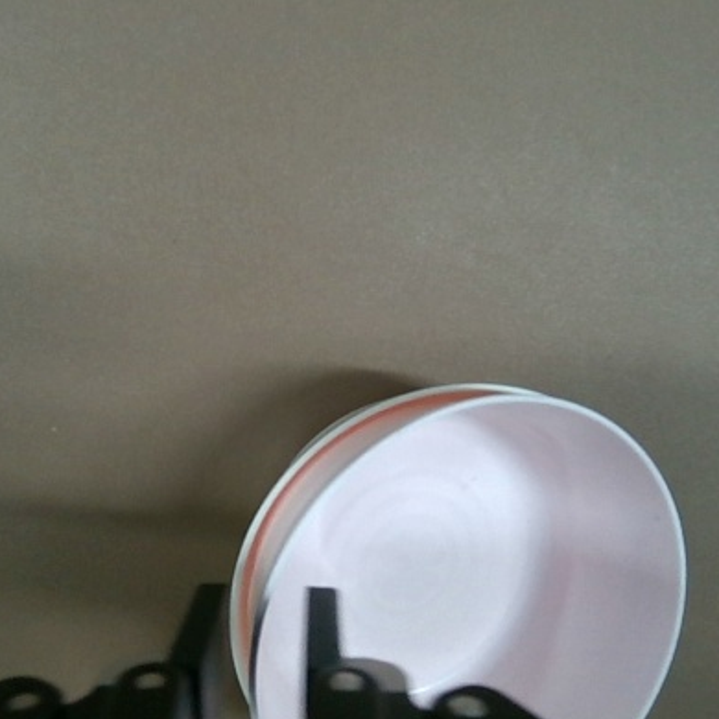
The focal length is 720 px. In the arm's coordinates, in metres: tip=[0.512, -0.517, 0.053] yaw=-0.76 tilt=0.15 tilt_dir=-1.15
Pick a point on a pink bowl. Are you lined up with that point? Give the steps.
Pink bowl: pixel (491, 566)
Where the gripper would land: (266, 657)
Error right in the picture ≈ 0.072 m
Error up in the picture ≈ -0.002 m
Picture right, in the arm's axes = (cos(yaw), sin(yaw)) = (cos(-0.76), sin(-0.76)) = (0.725, -0.689)
Picture up, in the arm's axes = (-sin(yaw), cos(yaw)) = (0.689, 0.725)
Move = error right × picture right + error up × picture up = 0.072 × (0.725, -0.689) + (-0.002) × (0.689, 0.725) = (0.051, -0.051) m
New position = tip + move = (0.512, -0.517) + (0.051, -0.051) = (0.563, -0.568) m
Length of the move = √(0.051² + (-0.051)²) = 0.072 m
Lined up (within 0.02 m)? 0.072 ≥ 0.02, so no
